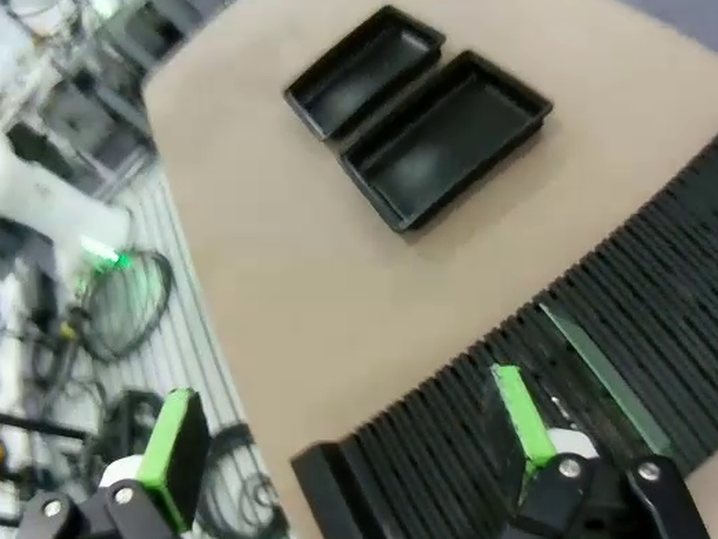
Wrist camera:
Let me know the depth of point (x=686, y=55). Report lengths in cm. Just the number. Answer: 39.7
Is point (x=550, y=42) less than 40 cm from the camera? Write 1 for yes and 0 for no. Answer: 0
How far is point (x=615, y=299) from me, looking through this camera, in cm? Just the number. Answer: 33.8
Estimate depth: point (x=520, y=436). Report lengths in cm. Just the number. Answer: 10.3
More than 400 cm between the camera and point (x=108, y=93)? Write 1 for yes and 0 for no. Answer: 0
